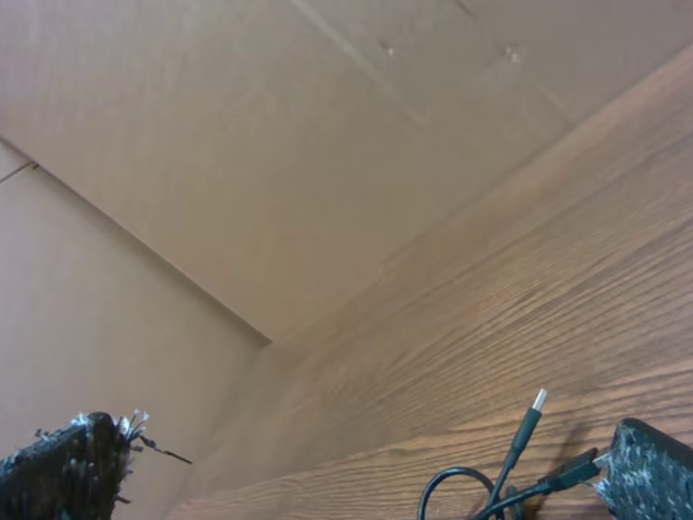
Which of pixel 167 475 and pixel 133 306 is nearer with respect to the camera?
pixel 167 475

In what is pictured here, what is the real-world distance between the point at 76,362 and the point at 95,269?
8.20 inches

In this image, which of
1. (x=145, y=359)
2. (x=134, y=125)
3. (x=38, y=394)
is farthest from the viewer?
(x=145, y=359)

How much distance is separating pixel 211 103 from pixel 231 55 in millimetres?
95

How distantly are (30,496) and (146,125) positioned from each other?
0.86 meters

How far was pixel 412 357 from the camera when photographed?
0.53 m

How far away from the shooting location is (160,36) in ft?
2.33

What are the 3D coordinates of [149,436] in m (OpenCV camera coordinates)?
(-0.390, 0.351, 0.991)

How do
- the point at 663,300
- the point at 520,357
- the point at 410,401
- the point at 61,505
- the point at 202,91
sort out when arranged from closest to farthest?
1. the point at 61,505
2. the point at 663,300
3. the point at 520,357
4. the point at 410,401
5. the point at 202,91

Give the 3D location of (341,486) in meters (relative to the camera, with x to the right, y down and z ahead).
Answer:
(-0.005, 0.222, 0.479)

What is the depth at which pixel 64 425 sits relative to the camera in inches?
36.18

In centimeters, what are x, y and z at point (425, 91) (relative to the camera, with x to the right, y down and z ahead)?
(10.1, -21.3, 61.4)

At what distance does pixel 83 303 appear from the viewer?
1037 mm

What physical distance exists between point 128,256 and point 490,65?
901 millimetres

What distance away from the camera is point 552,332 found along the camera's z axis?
0.37 metres

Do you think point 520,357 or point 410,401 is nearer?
point 520,357

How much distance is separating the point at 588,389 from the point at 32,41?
3.081 feet

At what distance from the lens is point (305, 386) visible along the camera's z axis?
756mm

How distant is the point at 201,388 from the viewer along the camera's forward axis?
109.3 cm

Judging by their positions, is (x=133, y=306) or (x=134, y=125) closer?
(x=134, y=125)

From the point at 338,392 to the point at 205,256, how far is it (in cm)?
51.3

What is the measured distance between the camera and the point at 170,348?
1.09 meters

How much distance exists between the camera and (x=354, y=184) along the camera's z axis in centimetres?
75.5
